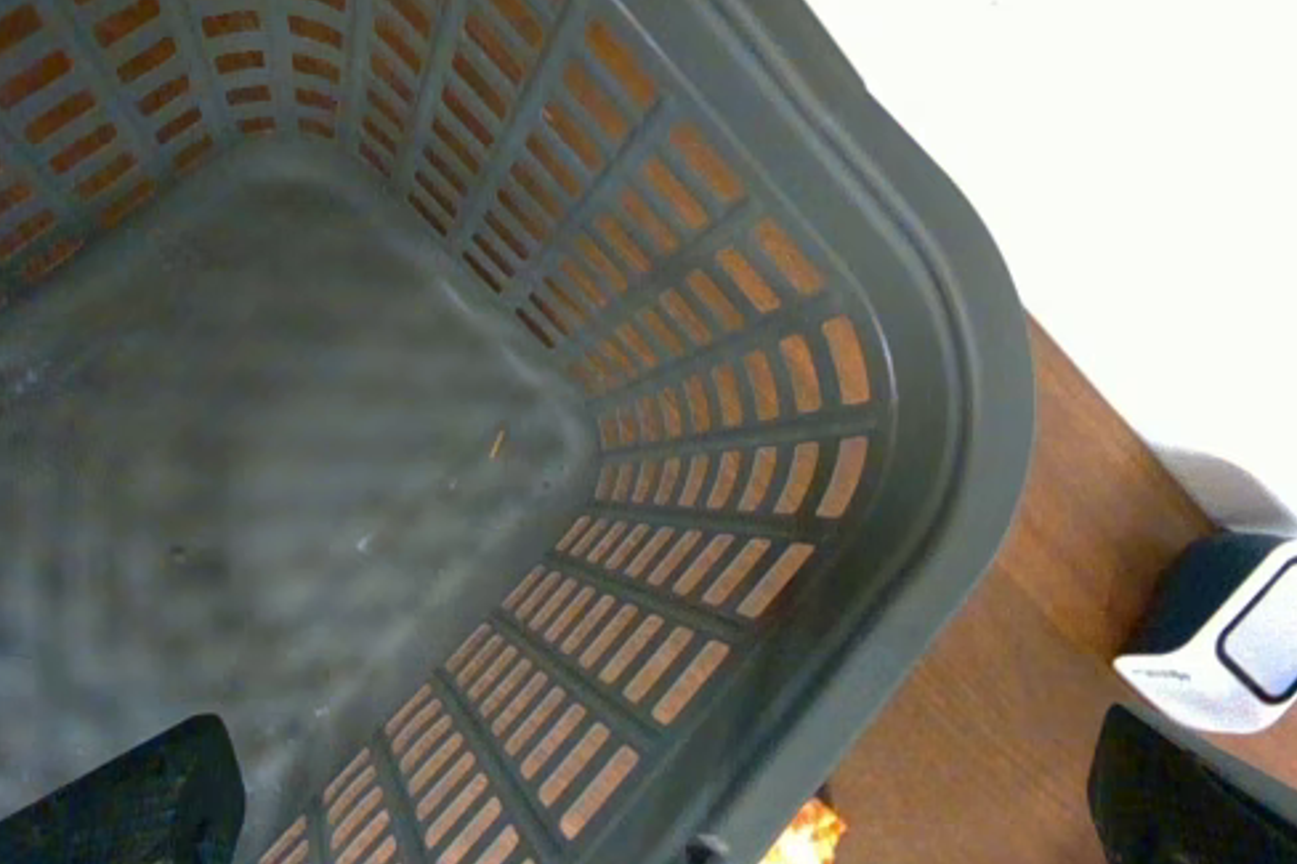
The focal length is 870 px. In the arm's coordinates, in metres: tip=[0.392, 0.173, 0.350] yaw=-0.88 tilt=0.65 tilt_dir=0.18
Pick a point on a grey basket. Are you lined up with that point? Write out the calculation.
Grey basket: at (394, 296)
Spot straight below the gripper: (421, 588)
Gap right in the image ≈ -0.018 m
Gap up in the image ≈ 0.140 m
Image right, in the arm's axes = (cos(yaw), sin(yaw)) = (cos(-0.88), sin(-0.88)) = (0.637, -0.771)
Image up, in the arm's axes = (-sin(yaw), cos(yaw)) = (0.771, 0.637)
Move = gap right * image right + gap up * image up = -0.018 * (0.637, -0.771) + 0.140 * (0.771, 0.637) = (0.096, 0.103) m
Target = tip + move = (0.392, 0.173) + (0.096, 0.103) = (0.488, 0.276) m
Distance to move = sqrt(0.096^2 + 0.103^2) = 0.141 m
Lined up (within 0.02 m)? 0.141 >= 0.02, so no
